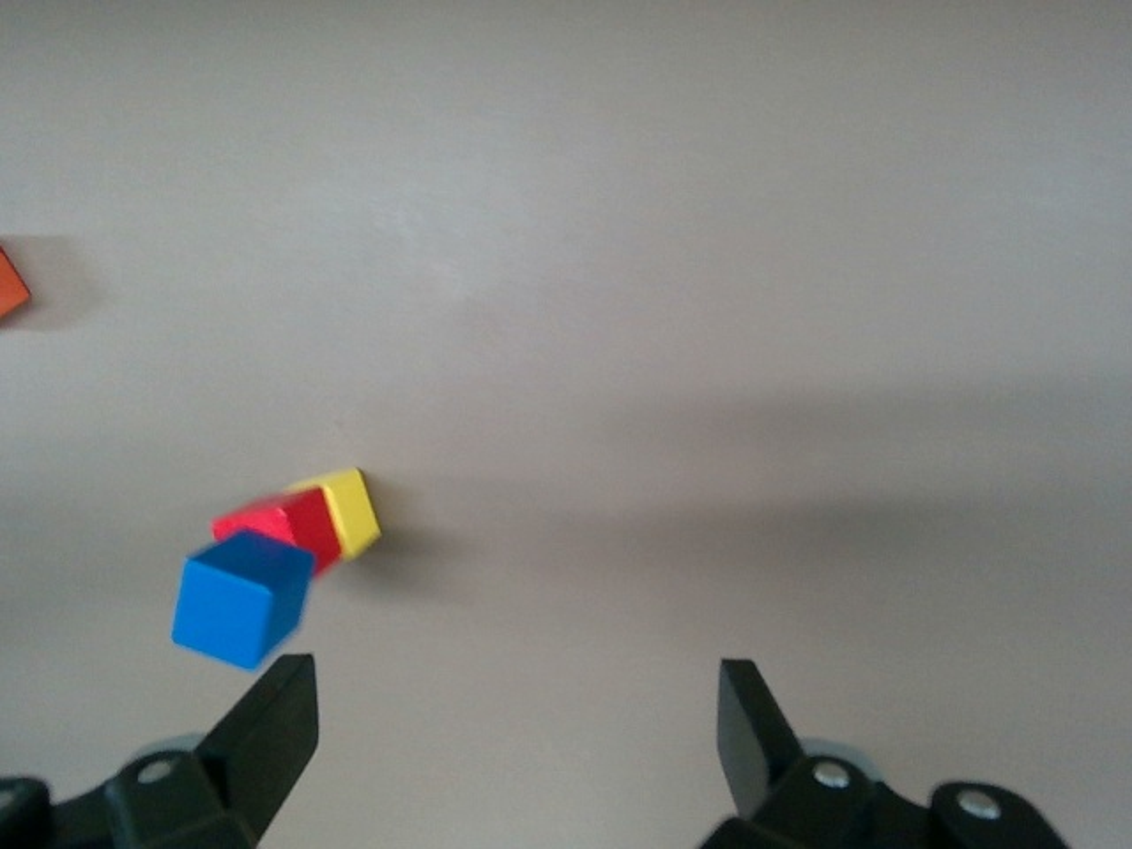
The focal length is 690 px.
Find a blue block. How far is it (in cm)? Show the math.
Position in the image: (241, 600)
Edges: (218, 659), (262, 536)
Apparent size = sqrt((262 - 218)**2 + (659 - 536)**2) = 131 px
True size ~ 6.7 cm
Depth = focal length * true size / apparent size = 690 * 6.7 / 131 = 35.3 cm
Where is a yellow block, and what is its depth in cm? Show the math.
Position in the image: (344, 487)
Edges: (320, 476), (373, 542)
Apparent size = sqrt((373 - 320)**2 + (542 - 476)**2) = 85 px
True size ~ 5.9 cm
Depth = focal length * true size / apparent size = 690 * 5.9 / 85 = 47.9 cm
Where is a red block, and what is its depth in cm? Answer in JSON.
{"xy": [292, 517], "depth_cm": 39.0}
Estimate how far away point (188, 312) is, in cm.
47.6
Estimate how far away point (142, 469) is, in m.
0.502
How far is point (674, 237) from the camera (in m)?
0.430
